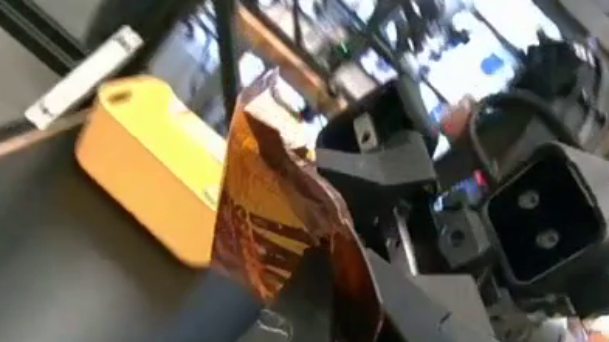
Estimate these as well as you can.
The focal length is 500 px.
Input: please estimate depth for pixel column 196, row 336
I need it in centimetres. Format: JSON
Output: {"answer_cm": 45}
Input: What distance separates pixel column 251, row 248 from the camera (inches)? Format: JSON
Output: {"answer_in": 5}
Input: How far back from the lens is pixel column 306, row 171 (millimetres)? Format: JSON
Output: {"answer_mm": 102}
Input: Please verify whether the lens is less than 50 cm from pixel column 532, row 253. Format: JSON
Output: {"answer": true}
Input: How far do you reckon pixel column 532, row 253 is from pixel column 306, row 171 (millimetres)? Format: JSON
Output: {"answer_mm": 132}
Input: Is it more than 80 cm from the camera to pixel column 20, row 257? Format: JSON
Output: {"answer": false}
